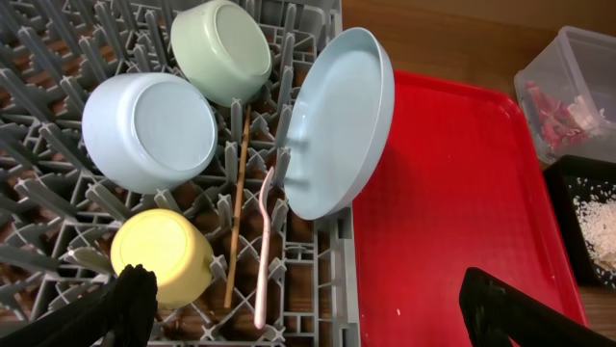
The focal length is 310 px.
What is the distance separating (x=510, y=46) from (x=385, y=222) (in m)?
0.473

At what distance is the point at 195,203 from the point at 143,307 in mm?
251

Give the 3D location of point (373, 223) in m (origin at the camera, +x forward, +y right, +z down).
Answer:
(0.386, 0.080, 0.060)

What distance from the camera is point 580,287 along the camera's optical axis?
1.340ft

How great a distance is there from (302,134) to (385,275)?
192mm

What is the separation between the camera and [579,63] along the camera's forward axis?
520 millimetres

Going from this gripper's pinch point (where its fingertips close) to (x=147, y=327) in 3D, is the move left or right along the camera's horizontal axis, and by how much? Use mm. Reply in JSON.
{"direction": "left", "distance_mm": 47}

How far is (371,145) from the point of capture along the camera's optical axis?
8.80 inches

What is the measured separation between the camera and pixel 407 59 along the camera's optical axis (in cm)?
52.5

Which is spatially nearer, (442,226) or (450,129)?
(442,226)

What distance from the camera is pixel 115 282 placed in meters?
0.079

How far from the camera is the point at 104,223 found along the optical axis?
0.317 m

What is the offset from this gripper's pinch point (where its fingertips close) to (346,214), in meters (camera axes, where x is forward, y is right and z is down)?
(0.191, 0.036, 0.003)

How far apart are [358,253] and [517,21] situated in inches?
23.67

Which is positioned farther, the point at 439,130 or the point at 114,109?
the point at 439,130

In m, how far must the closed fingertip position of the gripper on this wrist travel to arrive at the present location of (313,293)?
0.254

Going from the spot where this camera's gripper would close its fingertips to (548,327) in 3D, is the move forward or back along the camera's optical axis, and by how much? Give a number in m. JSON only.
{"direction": "back", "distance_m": 0.034}

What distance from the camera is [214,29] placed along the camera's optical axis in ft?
1.012

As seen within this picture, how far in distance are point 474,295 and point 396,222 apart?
12.31 inches

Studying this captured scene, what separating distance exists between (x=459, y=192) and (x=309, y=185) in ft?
0.734

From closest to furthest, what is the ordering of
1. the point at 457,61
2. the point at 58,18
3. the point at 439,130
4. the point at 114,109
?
the point at 114,109 → the point at 58,18 → the point at 439,130 → the point at 457,61

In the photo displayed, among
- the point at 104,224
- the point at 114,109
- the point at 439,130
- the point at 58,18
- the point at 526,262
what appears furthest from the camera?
the point at 439,130

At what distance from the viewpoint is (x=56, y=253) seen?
28.9 cm

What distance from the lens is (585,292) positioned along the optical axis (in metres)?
0.407

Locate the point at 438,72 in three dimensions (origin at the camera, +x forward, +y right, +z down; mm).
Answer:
(526, 219, -172)

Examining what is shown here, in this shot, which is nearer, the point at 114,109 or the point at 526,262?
the point at 114,109

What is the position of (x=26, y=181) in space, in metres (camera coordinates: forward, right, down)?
(0.240, -0.220, 0.006)
